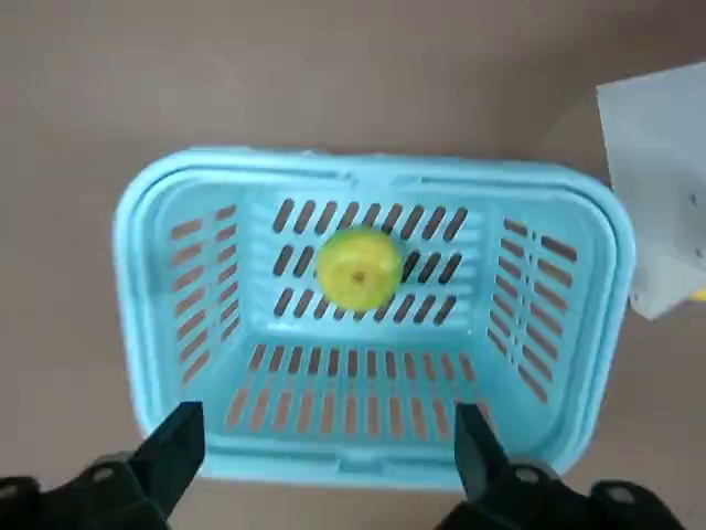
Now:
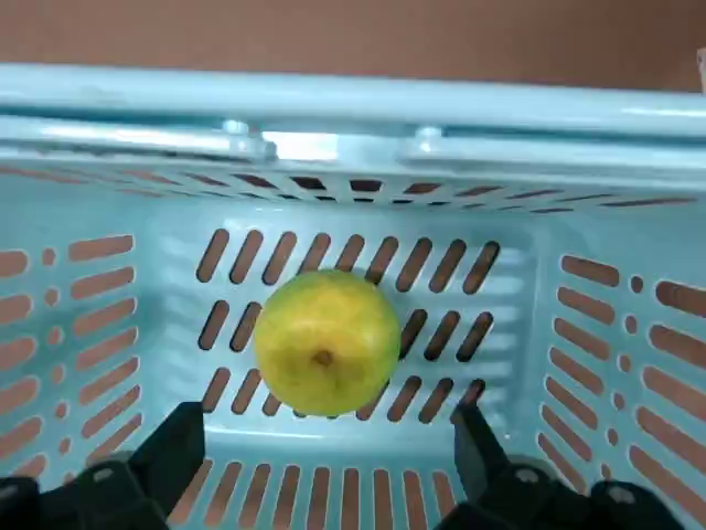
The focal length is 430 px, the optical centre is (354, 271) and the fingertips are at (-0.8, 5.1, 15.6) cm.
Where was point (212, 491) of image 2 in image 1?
[287, 364]
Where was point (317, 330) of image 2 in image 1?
[355, 262]
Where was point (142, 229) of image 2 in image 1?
[242, 199]
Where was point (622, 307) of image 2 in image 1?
[527, 249]
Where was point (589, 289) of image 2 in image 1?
[514, 239]
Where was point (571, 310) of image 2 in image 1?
[506, 251]
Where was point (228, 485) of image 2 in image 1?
[296, 360]
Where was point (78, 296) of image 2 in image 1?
[216, 243]
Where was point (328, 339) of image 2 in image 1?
[362, 267]
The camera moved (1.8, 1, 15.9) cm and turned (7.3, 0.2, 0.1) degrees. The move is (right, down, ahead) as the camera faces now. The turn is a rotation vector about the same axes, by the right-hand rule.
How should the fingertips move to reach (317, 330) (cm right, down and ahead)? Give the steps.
In image 1: (355, 262)
Lens distortion: small
Corrected for the turn = (355, 262) rotated by (-7.3, -0.2, -0.1) degrees = (354, 317)
Disparity in x = 354 - 317 = 37 px
Pixels from centre = 354 - 354 = 0 px
Depth = (focal length × move right - pixels from centre × move ahead) / disparity = (430 × 1.8 - 0 × 15.9) / 37 = (774 - 0) / 37 = 774 / 37 = 20.9 cm
Right of the camera = (x - centre x) × depth / focal length = (317 - 354) × 20.9 / 430 = -1.8 cm
Down from the camera = (y - centre y) × depth / focal length = (330 - 271) × 20.9 / 430 = 2.9 cm
From the fingertips = (right, down, depth) - fingertips = (-1.8, 2.9, 20.9) - (-0.8, 5.1, 15.6) = (-1.0, -2.2, 5.3) cm
Between the fingers? no
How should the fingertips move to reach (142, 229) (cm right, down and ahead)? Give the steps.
In image 1: (242, 199)
Lens distortion: small
Corrected for the turn = (242, 199) rotated by (-7.3, -0.2, -0.1) degrees = (242, 255)
Disparity in x = 242 - 142 = 100 px
Pixels from centre = 242 - 354 = -112 px
Depth = (focal length × move right - pixels from centre × move ahead) / disparity = (430 × 1.8 - (-112) × 15.9) / 100 = (774 - (-1780.8)) / 100 = 2554.8 / 100 = 25.5 cm
Right of the camera = (x - centre x) × depth / focal length = (142 - 354) × 25.5 / 430 = -12.6 cm
Down from the camera = (y - centre y) × depth / focal length = (229 - 271) × 25.5 / 430 = -2.5 cm
From the fingertips = (right, down, depth) - fingertips = (-12.6, -2.5, 25.5) - (-0.8, 5.1, 15.6) = (-11.8, -7.6, 9.9) cm
Between the fingers? no
